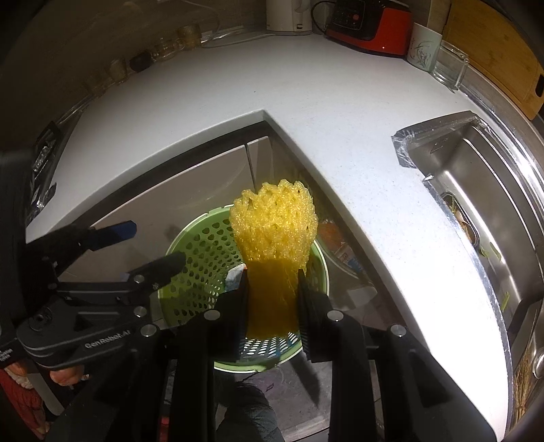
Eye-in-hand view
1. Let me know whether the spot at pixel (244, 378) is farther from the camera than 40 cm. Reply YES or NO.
YES
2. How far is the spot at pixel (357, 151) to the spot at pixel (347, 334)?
17.8 cm
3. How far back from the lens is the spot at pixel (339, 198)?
16.9 cm
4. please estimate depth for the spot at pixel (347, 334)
6.6 cm
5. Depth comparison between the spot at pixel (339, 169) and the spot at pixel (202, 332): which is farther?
the spot at pixel (339, 169)
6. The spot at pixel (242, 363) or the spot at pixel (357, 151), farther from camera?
the spot at pixel (242, 363)
